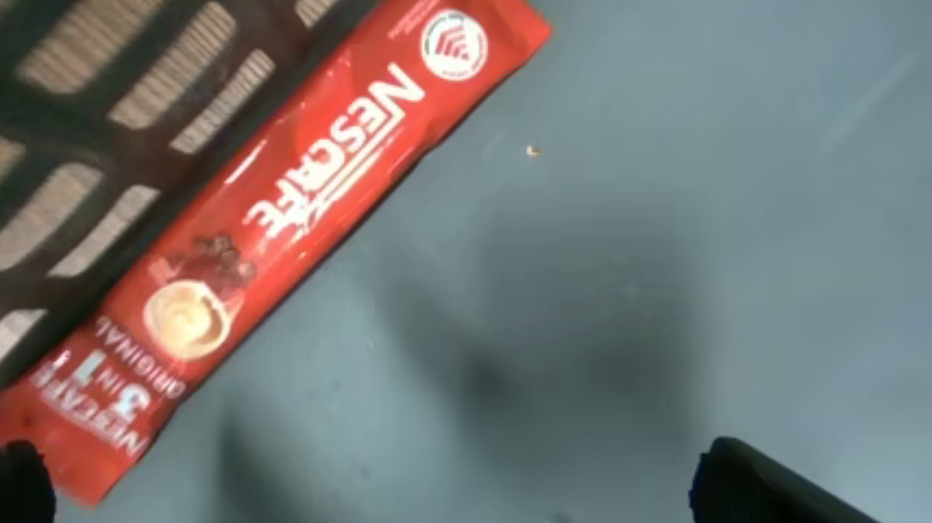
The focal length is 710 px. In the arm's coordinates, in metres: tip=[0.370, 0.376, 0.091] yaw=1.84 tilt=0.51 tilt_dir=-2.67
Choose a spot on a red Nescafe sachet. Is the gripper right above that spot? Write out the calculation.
Red Nescafe sachet: pixel (277, 216)
Where the gripper would land: (402, 385)
Error right in the picture: about -0.028 m
Error up in the picture: about 0.038 m
Picture right, in the arm's axes = (cos(yaw), sin(yaw)) = (cos(1.84), sin(1.84)) = (-0.266, 0.964)
Picture up, in the arm's axes = (-sin(yaw), cos(yaw)) = (-0.964, -0.266)
Move = error right * picture right + error up * picture up = -0.028 * (-0.266, 0.964) + 0.038 * (-0.964, -0.266) = (-0.029, -0.037) m
New position = tip + move = (0.370, 0.376) + (-0.029, -0.037) = (0.341, 0.339) m
Length of the move = sqrt((-0.029)^2 + (-0.037)^2) = 0.047 m
Lined up (within 0.02 m)? 0.047 >= 0.02, so no
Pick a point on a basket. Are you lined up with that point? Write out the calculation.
Basket: pixel (81, 101)
Where the gripper would land: (402, 385)
Error right in the picture: about -0.047 m
Error up in the picture: about 0.054 m
Picture right, in the arm's axes = (cos(yaw), sin(yaw)) = (cos(1.84), sin(1.84)) = (-0.266, 0.964)
Picture up, in the arm's axes = (-sin(yaw), cos(yaw)) = (-0.964, -0.266)
Move = error right * picture right + error up * picture up = -0.047 * (-0.266, 0.964) + 0.054 * (-0.964, -0.266) = (-0.040, -0.060) m
New position = tip + move = (0.370, 0.376) + (-0.040, -0.060) = (0.330, 0.316) m
Length of the move = sqrt((-0.040)^2 + (-0.060)^2) = 0.072 m
Lined up (within 0.02 m)? 0.072 >= 0.02, so no
